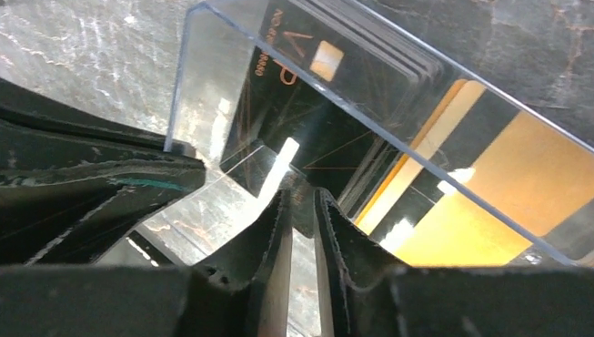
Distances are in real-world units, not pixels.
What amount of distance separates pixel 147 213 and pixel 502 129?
0.126 metres

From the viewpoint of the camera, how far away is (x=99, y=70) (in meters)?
0.248

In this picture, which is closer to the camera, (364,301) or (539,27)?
(364,301)

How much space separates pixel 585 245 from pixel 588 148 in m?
0.036

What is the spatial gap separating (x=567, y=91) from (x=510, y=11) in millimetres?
30

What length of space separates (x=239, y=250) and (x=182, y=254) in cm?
23.3

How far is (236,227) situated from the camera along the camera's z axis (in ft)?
0.816

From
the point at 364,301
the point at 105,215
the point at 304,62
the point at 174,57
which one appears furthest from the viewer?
the point at 174,57

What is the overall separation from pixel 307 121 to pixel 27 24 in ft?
0.790

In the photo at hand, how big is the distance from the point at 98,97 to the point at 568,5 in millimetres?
261

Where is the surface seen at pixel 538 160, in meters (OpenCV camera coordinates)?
(0.081, -0.003, 0.129)

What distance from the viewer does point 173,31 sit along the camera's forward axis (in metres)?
0.196

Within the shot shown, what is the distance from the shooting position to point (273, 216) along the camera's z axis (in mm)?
112

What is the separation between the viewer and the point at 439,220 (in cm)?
15.8

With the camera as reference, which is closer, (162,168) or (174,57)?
(162,168)

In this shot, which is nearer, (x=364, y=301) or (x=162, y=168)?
(x=364, y=301)

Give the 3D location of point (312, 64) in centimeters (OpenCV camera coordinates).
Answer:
(0.4, -2.9, 10.7)

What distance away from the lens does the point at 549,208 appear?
133mm

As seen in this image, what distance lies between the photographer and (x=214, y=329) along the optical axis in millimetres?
46

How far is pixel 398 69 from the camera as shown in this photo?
11.7 centimetres

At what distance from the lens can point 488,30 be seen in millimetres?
122

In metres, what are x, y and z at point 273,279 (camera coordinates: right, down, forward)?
(-0.005, 0.022, 0.079)

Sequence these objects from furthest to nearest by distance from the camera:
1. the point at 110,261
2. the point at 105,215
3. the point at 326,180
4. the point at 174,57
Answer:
the point at 110,261 → the point at 174,57 → the point at 326,180 → the point at 105,215
